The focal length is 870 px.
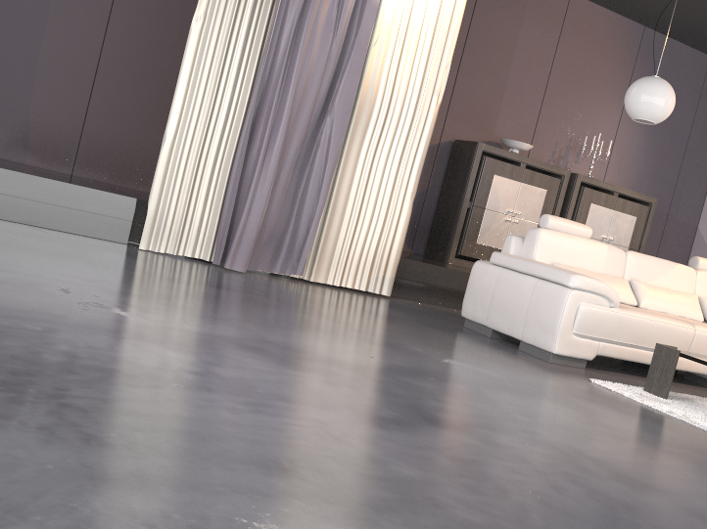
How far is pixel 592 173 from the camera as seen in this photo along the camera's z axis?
8.55 meters

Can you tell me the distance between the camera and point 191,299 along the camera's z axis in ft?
13.0

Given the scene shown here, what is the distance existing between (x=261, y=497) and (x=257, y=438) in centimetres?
39

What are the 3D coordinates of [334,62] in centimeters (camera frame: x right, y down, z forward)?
(-12, -132, 563)

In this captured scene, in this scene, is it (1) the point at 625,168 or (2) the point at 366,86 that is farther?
(1) the point at 625,168

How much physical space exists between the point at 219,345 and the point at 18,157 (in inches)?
143

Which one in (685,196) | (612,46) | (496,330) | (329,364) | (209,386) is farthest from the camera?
(685,196)

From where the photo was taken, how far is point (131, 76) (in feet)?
20.7

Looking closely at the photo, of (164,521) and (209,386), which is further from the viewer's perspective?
(209,386)

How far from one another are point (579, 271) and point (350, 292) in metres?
1.54

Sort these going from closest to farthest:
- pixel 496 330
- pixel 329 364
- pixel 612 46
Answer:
pixel 329 364
pixel 496 330
pixel 612 46

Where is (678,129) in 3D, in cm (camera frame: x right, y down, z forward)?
(336, -140, 899)

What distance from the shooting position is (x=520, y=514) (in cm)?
206

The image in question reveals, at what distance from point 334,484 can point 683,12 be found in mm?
7137

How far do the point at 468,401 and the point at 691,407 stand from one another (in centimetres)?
188

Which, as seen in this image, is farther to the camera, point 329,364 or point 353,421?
point 329,364

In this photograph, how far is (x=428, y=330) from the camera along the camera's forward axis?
507cm

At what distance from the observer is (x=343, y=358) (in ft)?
11.4

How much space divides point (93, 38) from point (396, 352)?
3.59 metres

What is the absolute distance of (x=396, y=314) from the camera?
17.8ft

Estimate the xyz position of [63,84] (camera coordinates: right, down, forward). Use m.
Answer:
(-2.06, -1.28, 6.08)

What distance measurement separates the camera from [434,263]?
6880 millimetres

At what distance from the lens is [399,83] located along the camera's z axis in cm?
604
